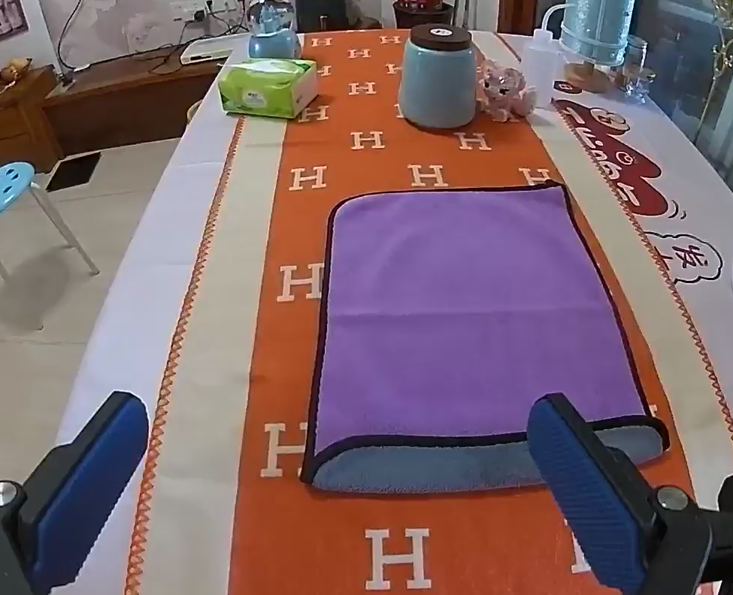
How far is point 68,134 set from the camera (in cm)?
194.4

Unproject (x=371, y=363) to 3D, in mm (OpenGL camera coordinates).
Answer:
(5, -57, -392)

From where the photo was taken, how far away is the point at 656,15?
695mm

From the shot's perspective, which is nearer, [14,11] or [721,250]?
[721,250]

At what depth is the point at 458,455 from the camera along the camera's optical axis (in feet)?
1.073

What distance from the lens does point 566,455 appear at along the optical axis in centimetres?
9.3

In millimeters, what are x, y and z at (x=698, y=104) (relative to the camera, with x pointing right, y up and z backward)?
(640, 347, -653)

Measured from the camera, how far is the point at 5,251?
5.203ft

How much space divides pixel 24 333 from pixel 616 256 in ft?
5.671

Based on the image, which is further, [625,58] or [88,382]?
[625,58]

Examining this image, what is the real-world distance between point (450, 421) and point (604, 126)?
1.948 ft

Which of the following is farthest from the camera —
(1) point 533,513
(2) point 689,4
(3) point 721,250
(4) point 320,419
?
(2) point 689,4

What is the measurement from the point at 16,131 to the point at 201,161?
2.032 meters

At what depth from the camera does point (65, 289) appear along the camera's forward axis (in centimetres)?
144.6

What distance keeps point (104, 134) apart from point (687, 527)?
251.7 cm

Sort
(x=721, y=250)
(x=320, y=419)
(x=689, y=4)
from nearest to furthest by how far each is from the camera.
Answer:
1. (x=320, y=419)
2. (x=721, y=250)
3. (x=689, y=4)

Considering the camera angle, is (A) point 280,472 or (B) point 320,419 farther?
(B) point 320,419

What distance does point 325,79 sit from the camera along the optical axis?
0.768 m

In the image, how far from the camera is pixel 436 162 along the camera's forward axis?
0.588 meters

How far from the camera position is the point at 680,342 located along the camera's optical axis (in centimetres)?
39.6

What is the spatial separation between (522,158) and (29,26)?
2629 millimetres

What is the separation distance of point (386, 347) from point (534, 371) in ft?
0.432

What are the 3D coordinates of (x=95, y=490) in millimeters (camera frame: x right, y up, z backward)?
(-55, -41, -78)
